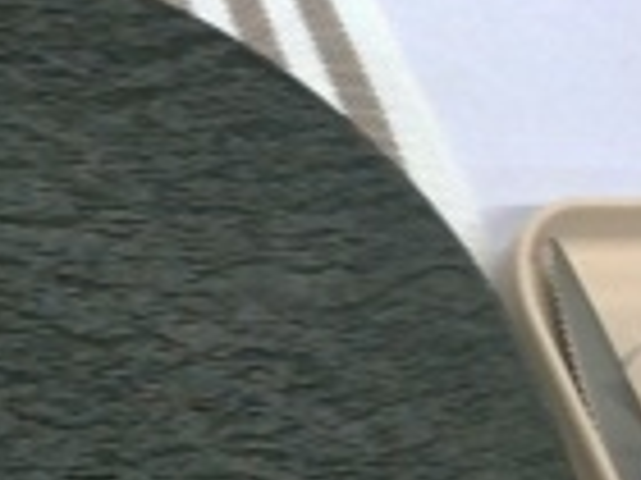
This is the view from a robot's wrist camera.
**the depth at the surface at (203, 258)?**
The camera sees the surface at (203, 258) at a depth of 0.195m.

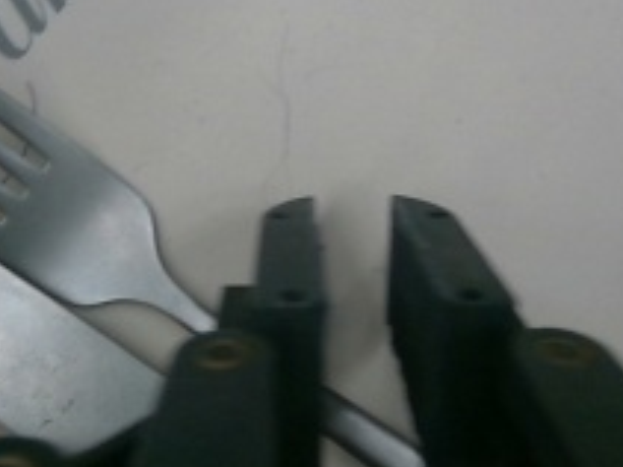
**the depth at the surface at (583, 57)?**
The camera sees the surface at (583, 57) at a depth of 0.127m.

